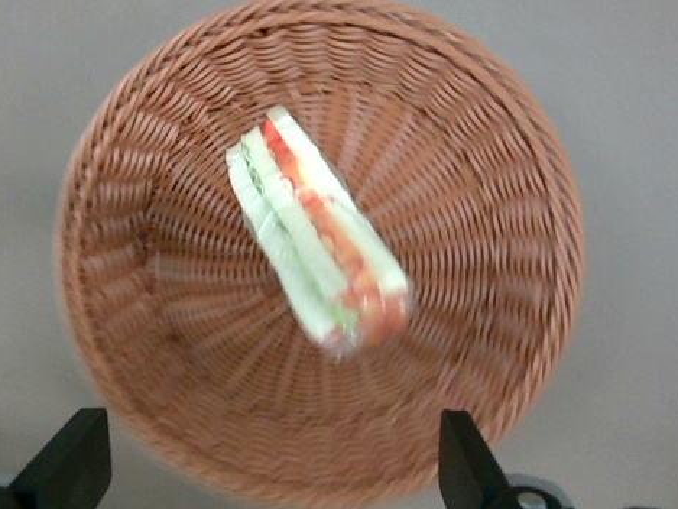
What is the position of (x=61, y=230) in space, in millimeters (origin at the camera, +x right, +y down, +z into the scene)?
(-152, -13, 302)

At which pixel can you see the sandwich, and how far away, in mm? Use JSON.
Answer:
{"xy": [318, 237], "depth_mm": 257}

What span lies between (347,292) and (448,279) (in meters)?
0.133

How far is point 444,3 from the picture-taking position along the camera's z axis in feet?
1.092

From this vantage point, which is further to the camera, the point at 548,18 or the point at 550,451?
the point at 550,451

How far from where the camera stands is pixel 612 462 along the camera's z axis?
1.297ft

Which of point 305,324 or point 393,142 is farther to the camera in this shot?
point 393,142

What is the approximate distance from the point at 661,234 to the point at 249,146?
0.266 meters

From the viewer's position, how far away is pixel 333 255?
0.249m

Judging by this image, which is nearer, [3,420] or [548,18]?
[548,18]

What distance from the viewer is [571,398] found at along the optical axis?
0.385m

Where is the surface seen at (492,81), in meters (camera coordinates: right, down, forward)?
(0.080, -0.090, 0.292)

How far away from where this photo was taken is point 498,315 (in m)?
0.348

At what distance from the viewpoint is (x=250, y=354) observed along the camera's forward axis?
35.9 cm

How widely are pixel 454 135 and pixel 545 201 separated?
0.216 feet

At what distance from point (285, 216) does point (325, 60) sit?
0.104 m

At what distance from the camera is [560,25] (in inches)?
13.25

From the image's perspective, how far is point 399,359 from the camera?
0.362m
